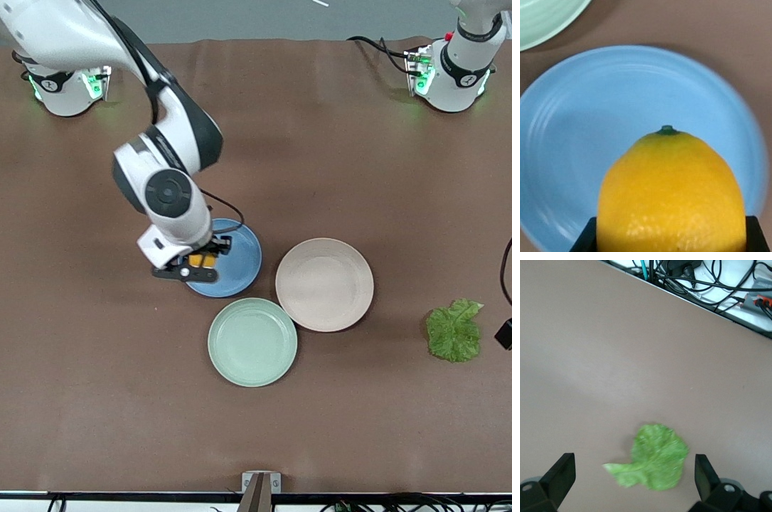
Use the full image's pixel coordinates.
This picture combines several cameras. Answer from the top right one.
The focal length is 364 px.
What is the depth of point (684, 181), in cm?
12.7
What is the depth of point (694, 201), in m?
0.124
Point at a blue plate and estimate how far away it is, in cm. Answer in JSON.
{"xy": [572, 145], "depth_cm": 28.0}
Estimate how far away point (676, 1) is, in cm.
26.2
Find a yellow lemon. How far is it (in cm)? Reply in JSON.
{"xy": [669, 219], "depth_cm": 12.0}
